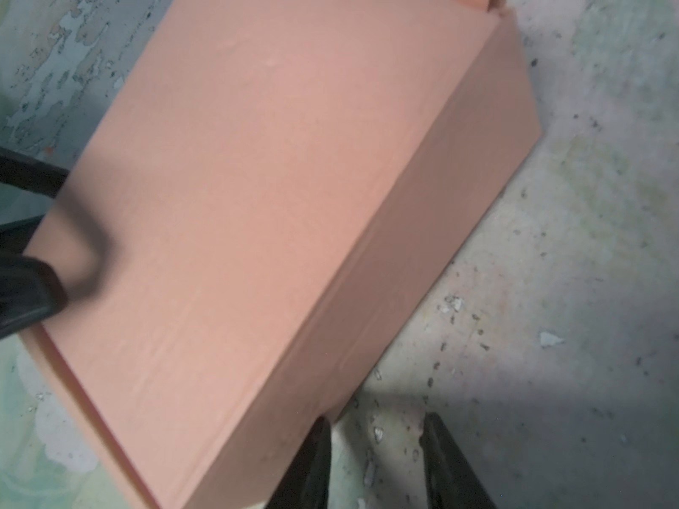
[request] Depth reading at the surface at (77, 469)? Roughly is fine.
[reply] 15 cm or so.
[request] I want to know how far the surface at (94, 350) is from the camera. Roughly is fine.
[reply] Approximately 9 cm.
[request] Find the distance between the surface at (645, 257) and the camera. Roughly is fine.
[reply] The camera is 8 cm from the surface at (645, 257).
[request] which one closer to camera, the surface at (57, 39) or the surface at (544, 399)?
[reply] The surface at (544, 399) is nearer the lens.
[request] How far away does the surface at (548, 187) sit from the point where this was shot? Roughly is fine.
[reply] Roughly 9 cm.
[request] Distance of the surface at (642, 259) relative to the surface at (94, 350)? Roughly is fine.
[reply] Best guess: 17 cm.
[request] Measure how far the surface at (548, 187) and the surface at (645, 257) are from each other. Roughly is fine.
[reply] They're about 3 cm apart.
